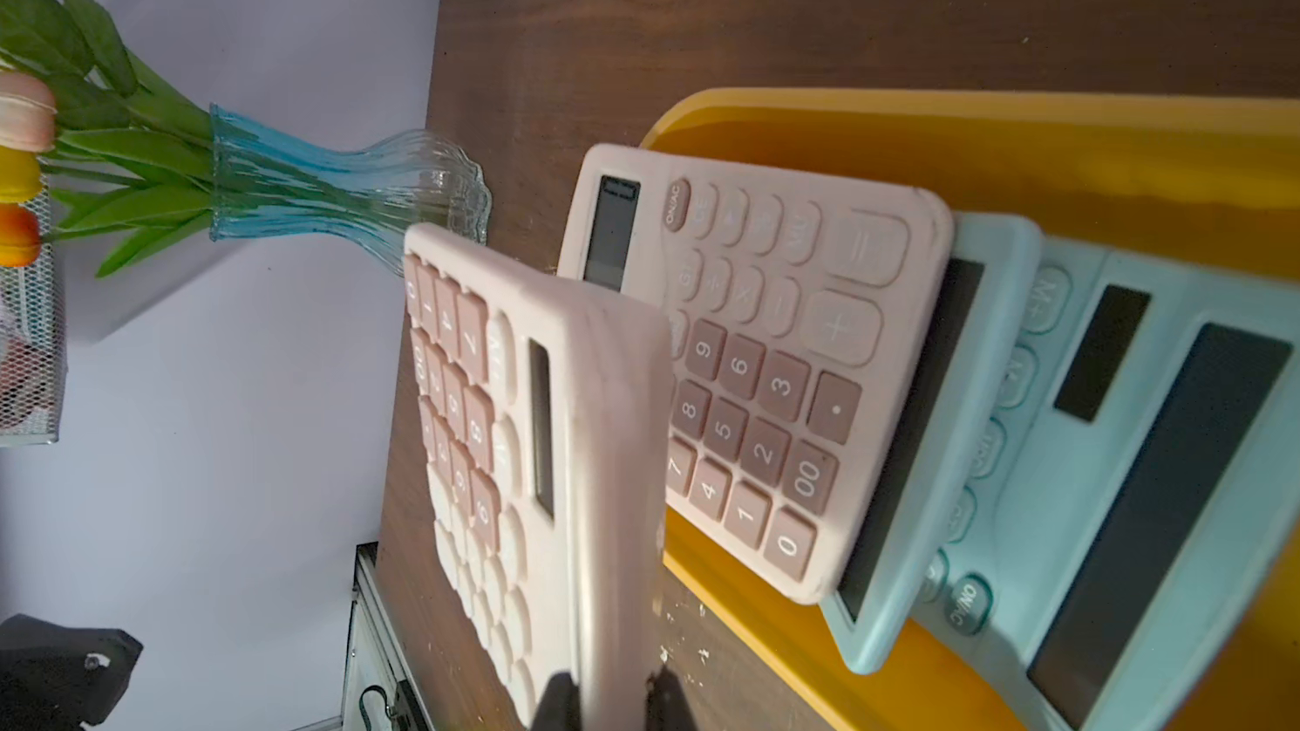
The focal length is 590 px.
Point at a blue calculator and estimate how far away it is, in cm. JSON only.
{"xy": [940, 433], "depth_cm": 14.3}
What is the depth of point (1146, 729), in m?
0.130
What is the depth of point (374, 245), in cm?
46.1
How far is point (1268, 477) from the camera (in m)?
0.117
